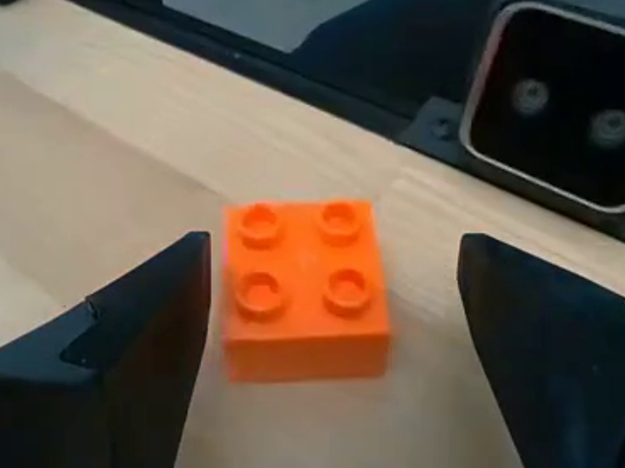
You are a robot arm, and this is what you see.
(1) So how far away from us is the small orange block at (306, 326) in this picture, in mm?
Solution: About 100 mm from the camera.
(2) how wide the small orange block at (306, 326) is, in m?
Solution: I'd put it at 0.030 m.
